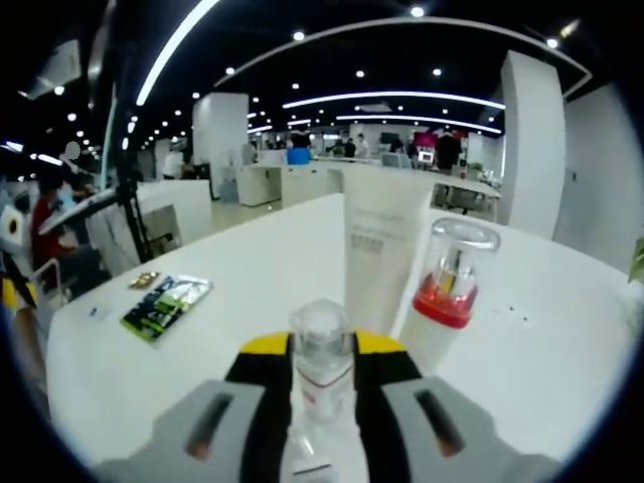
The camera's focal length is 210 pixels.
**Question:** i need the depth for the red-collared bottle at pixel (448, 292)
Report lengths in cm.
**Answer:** 9.3 centimeters

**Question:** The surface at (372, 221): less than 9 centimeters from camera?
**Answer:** No

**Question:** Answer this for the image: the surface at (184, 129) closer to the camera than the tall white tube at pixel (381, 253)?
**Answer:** No

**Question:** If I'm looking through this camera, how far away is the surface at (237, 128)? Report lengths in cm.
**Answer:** 395.0 centimeters

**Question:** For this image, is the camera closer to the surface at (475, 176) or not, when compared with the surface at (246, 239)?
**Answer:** No

